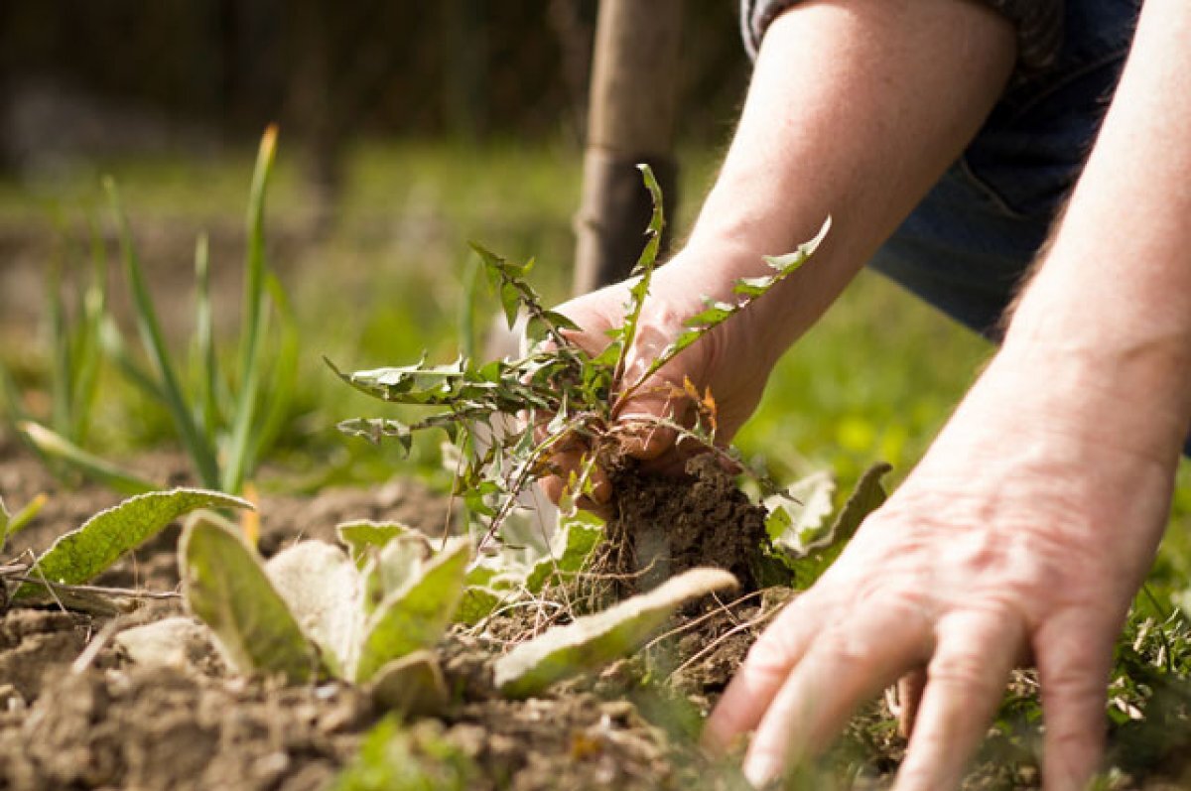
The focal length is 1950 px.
Is the serrated green leaf near (600, 635) set back farther from the camera than the grass blade near (251, 319)?
no

Which object, the point at (1053, 134) or the clump of soil near (683, 525), has more distance to the camera?
the point at (1053, 134)

Straight-line distance, the clump of soil near (683, 525) to the rosette of leaves near (546, 380)? Roughly is fine.
8 cm

Please report the distance between the lens and the rosette of leaves near (546, 380). Roughly is fine.
79 cm

From where this photo was taken, how far away is the point at (1016, 458)? Roughly is fine.
69 cm

Need depth of the point at (898, 542) from the camera. Roughly is fine.
69 cm

